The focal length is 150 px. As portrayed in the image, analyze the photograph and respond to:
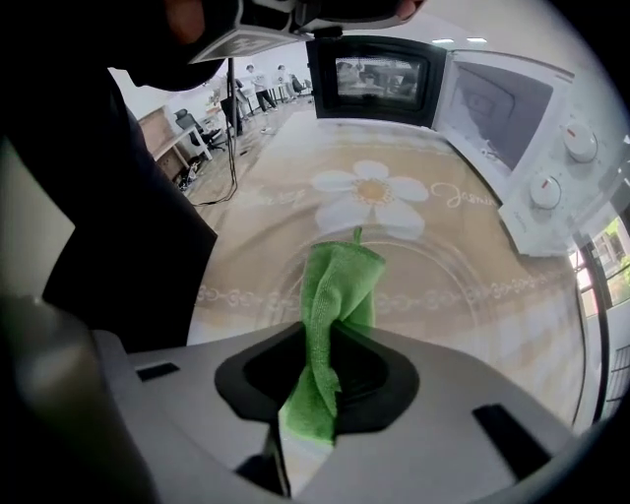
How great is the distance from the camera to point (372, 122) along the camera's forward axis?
0.345 meters

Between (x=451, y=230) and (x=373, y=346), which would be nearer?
(x=373, y=346)

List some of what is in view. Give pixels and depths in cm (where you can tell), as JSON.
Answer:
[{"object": "open microwave", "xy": [512, 109]}, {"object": "green cloth", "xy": [340, 281], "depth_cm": 10.6}, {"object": "glass plate", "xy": [472, 296]}, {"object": "daisy tablecloth", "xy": [369, 198], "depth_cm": 19.4}]

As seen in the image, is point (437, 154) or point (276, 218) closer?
point (276, 218)

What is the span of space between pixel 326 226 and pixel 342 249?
70mm

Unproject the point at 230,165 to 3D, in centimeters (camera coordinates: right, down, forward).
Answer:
(-137.8, -133.0, 196.2)

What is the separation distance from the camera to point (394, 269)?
141 mm

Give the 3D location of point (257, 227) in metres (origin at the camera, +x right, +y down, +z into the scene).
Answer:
(-0.082, -0.030, 0.192)

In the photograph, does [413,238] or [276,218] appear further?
[276,218]

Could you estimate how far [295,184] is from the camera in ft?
0.747

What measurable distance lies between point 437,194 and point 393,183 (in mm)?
73

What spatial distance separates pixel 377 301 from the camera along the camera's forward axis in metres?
0.129

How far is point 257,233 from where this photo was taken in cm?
18.6

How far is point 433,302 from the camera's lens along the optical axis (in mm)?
119

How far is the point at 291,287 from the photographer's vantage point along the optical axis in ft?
0.476

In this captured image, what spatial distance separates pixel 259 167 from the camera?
277mm

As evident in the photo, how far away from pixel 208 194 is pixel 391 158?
2.226m

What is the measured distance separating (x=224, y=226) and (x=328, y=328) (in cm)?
20.3
